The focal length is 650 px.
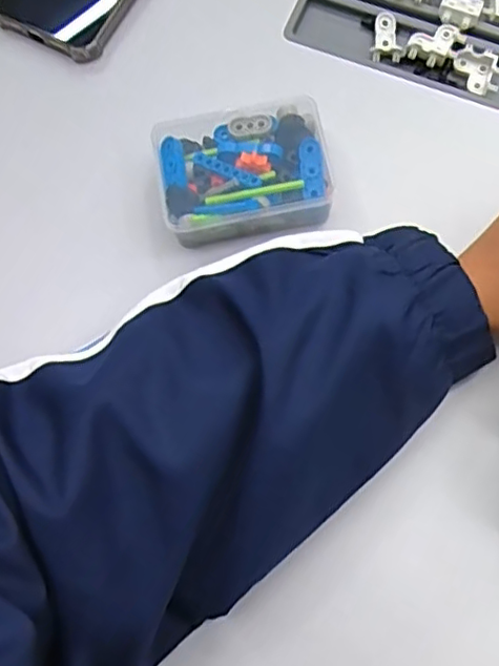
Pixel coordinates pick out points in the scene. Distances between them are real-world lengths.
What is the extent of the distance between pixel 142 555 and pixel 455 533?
15.5 centimetres

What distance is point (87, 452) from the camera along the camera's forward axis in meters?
0.28

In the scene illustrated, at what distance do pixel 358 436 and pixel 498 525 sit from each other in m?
0.09

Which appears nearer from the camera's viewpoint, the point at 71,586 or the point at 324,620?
the point at 71,586

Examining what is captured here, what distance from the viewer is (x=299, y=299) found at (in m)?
0.30

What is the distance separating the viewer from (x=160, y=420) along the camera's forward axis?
0.967 ft

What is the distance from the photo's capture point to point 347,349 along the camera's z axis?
29.0 cm

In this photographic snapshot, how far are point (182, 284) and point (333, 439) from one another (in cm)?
11.1

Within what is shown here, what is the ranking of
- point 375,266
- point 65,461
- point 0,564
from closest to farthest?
point 0,564, point 65,461, point 375,266

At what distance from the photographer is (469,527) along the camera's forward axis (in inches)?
12.92

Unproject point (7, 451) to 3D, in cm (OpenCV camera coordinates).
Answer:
(-10.0, 4.9, 27.6)

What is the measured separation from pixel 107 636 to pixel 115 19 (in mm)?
356

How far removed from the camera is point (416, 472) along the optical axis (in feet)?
1.10

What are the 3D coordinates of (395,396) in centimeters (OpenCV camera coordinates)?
(6.8, 2.9, 30.2)

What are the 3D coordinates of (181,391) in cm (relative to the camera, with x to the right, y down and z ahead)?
(-3.1, 2.6, 30.1)

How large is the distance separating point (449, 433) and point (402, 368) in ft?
0.21

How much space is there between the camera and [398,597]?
12.71 inches

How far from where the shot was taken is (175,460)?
11.55 inches

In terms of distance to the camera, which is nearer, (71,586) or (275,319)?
(71,586)

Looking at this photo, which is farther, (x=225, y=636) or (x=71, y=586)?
(x=225, y=636)

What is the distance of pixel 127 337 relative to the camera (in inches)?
12.47

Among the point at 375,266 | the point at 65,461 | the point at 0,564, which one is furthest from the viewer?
the point at 375,266

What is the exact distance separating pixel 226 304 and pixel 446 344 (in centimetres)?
10.6
